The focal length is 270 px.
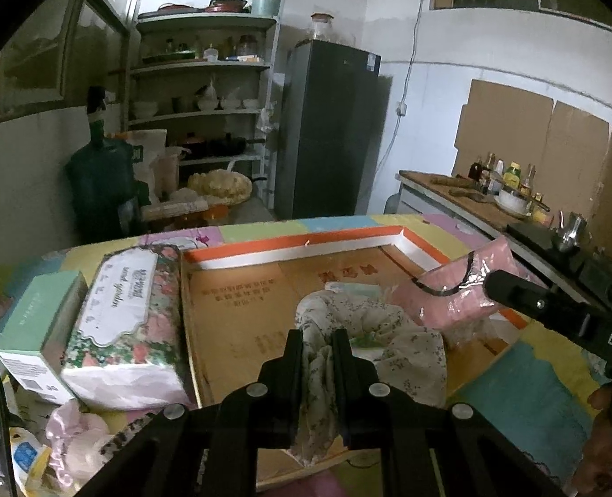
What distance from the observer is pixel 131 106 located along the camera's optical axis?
1323 millimetres

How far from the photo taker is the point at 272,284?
0.275 meters

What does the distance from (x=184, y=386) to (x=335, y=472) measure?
0.356 feet

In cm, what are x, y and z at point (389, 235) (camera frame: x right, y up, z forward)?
(11.7, 1.9, 36.9)

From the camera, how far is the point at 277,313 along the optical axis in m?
0.241

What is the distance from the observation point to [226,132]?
75.31 inches

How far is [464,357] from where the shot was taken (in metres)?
0.203

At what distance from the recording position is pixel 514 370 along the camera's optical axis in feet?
0.615

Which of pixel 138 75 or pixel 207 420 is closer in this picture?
pixel 207 420

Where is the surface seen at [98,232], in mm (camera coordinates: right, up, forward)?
(-726, 70, 740)

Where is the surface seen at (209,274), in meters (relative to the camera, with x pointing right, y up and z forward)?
(-0.104, -0.027, 0.276)

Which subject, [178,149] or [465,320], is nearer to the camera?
[465,320]

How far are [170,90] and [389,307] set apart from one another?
7.008 feet

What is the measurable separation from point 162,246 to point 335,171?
6.262 feet

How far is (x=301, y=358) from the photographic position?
10.1 centimetres

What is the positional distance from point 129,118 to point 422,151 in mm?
1994

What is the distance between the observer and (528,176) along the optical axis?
96.9 cm

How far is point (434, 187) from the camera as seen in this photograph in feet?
3.343

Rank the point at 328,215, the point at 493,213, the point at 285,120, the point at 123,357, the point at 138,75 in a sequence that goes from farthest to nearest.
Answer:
1. the point at 328,215
2. the point at 285,120
3. the point at 138,75
4. the point at 493,213
5. the point at 123,357

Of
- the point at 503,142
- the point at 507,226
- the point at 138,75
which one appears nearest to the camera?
the point at 507,226

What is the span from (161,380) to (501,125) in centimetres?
165.3

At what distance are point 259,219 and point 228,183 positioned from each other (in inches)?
9.30
